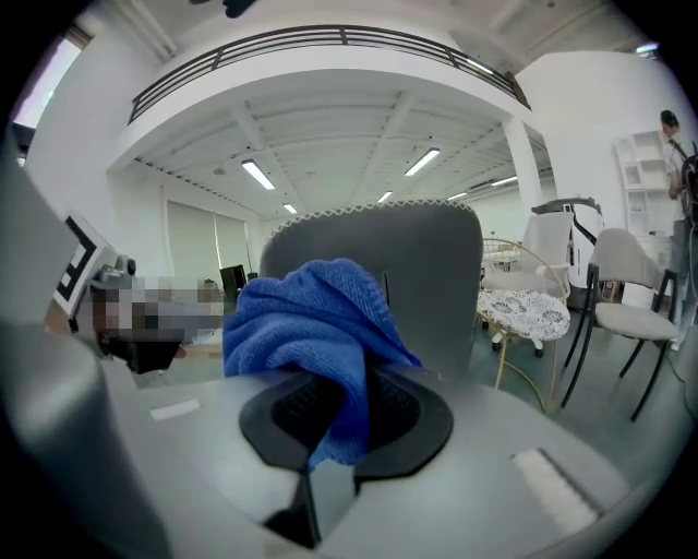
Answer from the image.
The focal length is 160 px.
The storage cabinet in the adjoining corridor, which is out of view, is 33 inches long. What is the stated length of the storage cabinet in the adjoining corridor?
The storage cabinet is stated to be 33 inches long.

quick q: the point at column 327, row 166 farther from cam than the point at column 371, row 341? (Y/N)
Y

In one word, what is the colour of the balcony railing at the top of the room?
Black

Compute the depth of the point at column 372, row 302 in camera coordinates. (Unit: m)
approx. 0.087m

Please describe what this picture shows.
A wide-angle view from a gripper shows its black jaws around a bunched blue cloth in front of a dark grey surface with stitched edging, inside a white room with chairs, a small round table and an upper balcony.

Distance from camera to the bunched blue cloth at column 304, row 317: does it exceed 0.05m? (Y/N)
Y

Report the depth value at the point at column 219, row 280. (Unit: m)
approx. 3.665m

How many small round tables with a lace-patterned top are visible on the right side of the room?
One table

